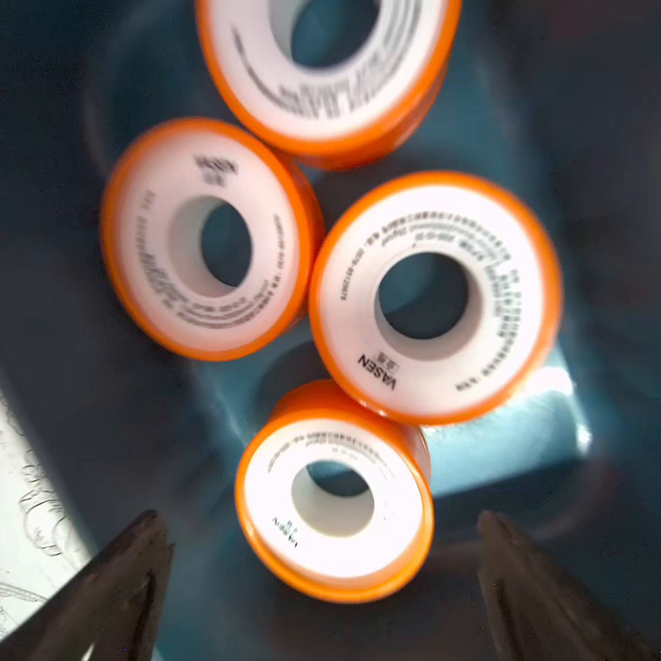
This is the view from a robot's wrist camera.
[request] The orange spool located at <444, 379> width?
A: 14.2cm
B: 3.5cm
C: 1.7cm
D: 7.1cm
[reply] D
